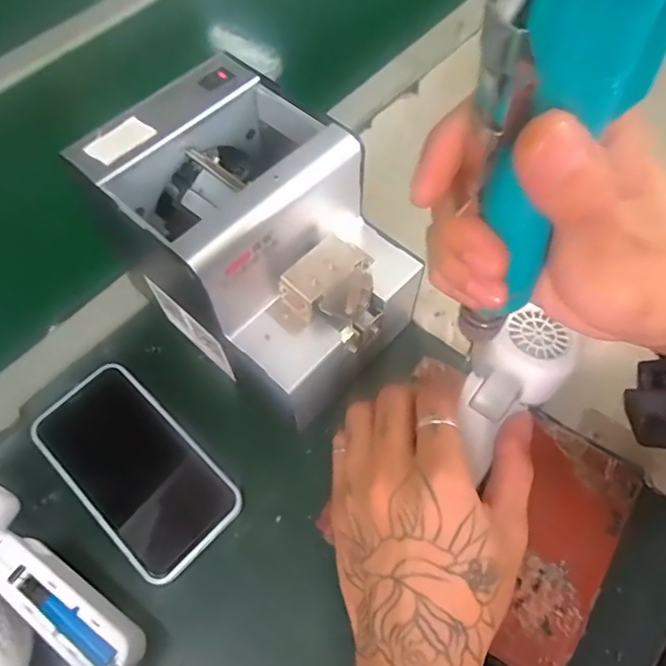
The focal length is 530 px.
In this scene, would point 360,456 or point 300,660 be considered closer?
point 360,456

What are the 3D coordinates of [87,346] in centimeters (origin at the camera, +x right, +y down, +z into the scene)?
(-18.6, 1.0, 40.0)

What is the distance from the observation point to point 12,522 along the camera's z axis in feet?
1.075

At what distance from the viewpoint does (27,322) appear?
2.020ft

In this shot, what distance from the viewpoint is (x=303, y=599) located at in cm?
32.3

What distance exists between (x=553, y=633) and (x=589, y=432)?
14.0 cm

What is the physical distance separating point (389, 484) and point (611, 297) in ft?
0.415

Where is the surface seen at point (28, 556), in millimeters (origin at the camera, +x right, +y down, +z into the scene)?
(-171, 125, 295)

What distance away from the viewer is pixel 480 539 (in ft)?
0.782

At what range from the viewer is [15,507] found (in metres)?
0.327

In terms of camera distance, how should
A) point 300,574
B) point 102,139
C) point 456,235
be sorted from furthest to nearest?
point 300,574
point 102,139
point 456,235

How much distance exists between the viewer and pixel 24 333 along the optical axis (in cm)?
61.5

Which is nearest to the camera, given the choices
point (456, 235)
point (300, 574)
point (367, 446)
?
point (456, 235)

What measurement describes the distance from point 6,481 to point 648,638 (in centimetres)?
40.8

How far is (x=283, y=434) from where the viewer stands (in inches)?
14.76

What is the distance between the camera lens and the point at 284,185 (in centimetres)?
28.4

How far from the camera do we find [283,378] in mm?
305

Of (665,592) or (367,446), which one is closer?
(367,446)

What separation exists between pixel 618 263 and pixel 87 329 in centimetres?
36.5

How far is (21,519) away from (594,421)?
38.7 cm

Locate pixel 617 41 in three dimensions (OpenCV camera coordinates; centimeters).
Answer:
(7.5, -7.7, 13.9)
